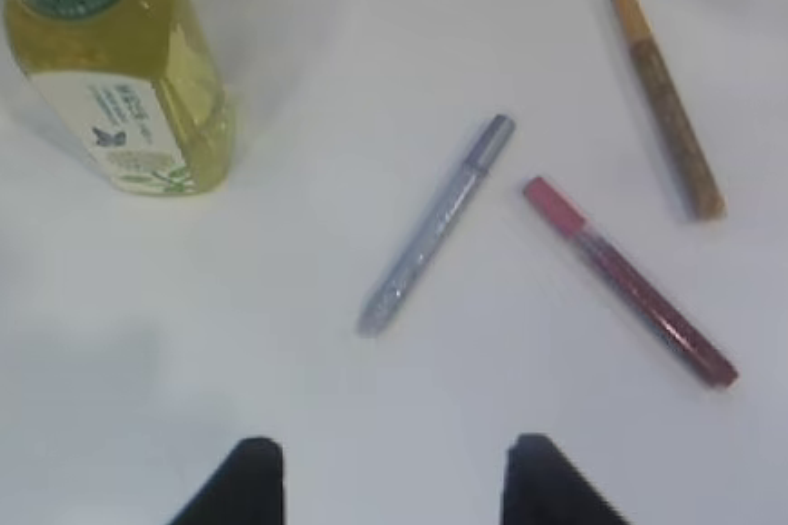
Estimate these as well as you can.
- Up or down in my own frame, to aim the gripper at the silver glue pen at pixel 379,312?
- Down
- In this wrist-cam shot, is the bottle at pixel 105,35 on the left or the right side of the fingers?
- Left
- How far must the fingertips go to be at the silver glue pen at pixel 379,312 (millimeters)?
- Roughly 292 mm
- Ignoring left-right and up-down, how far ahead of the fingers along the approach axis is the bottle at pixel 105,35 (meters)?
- Roughly 0.212 m
